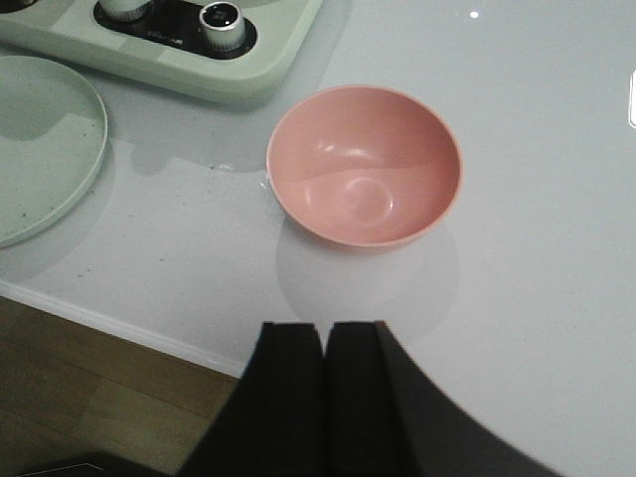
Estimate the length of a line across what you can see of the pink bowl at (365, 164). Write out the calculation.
True span ≈ 13.6 cm
Opposite edges: (266, 166), (460, 166)
Span in pixels = 460 − 266 = 194 px
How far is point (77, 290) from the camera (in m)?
0.347
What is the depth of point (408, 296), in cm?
35.2
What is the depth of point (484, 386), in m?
0.324
